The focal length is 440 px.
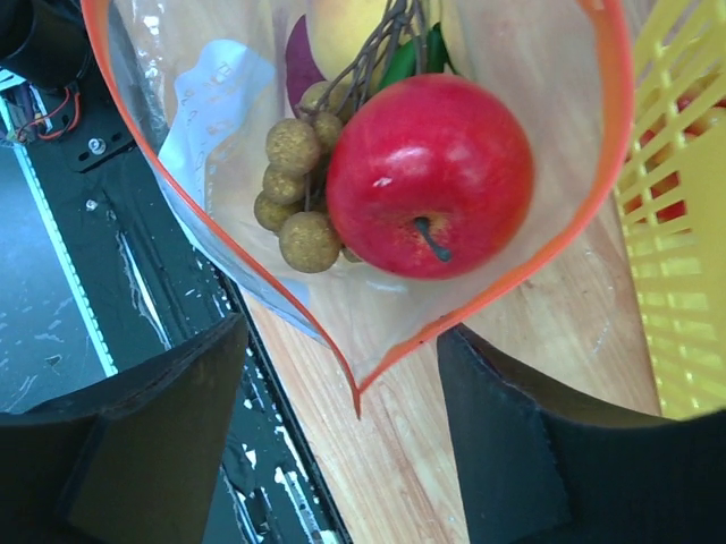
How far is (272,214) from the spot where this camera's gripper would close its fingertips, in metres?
0.075

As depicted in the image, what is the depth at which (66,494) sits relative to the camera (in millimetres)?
60

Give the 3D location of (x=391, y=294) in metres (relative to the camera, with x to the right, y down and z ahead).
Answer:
(0.025, 0.019, 0.343)

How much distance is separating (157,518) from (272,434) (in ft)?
0.936

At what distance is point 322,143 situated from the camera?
0.597 feet

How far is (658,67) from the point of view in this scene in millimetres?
211

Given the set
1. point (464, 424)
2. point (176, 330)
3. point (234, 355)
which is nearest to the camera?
point (464, 424)

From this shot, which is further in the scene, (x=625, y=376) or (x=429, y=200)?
(x=625, y=376)

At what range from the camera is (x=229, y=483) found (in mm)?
357

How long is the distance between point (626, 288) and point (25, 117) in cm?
52.8

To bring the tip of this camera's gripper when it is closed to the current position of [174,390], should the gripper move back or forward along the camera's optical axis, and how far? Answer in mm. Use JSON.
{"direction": "back", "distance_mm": 57}

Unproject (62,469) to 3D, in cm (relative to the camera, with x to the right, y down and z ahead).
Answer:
(-4.0, 2.7, 5.8)

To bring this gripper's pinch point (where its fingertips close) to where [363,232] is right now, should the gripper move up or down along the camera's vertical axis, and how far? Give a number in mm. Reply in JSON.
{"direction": "up", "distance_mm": 33}

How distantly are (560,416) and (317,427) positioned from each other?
30.9 cm

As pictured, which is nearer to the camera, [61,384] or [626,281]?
[626,281]

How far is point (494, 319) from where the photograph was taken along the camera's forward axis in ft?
1.085

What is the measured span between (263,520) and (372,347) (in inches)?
6.59

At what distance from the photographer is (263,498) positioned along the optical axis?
13.95 inches

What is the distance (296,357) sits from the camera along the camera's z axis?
1.162 feet

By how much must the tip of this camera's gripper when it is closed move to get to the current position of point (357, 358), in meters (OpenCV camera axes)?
(0.005, 0.051, 0.197)

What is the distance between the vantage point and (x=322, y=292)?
35.2 centimetres

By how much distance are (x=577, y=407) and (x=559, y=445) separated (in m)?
0.016

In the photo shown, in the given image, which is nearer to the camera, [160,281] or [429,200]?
[429,200]

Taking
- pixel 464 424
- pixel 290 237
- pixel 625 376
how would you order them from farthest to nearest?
1. pixel 625 376
2. pixel 290 237
3. pixel 464 424

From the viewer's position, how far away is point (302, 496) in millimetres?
350

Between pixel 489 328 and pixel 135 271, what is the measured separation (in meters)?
0.297

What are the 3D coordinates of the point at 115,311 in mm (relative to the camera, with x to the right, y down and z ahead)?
(-211, 36, 378)
